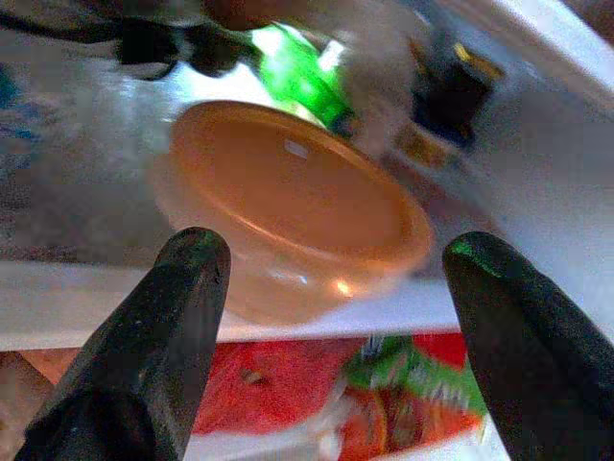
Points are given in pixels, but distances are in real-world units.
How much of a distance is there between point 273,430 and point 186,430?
0.241m

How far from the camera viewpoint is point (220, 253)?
9.1cm

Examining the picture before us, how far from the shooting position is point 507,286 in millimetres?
74

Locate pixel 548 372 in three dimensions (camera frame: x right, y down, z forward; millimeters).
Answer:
(39, 24, 63)

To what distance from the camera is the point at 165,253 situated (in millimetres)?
84

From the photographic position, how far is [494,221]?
16.58 inches

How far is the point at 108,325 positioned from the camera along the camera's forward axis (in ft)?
0.208

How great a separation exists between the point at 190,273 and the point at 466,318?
0.063 meters

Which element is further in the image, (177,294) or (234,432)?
(234,432)

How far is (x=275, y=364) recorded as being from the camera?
277mm

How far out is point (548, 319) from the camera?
6.5 cm

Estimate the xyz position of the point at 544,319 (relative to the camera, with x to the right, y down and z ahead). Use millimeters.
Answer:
(40, 15, 66)

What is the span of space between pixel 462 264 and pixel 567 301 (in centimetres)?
2.4

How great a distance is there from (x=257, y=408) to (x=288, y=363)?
0.038m

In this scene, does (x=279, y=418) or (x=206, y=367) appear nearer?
(x=206, y=367)

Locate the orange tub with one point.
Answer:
(297, 206)

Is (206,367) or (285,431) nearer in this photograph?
(206,367)

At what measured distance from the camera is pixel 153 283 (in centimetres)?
7.1
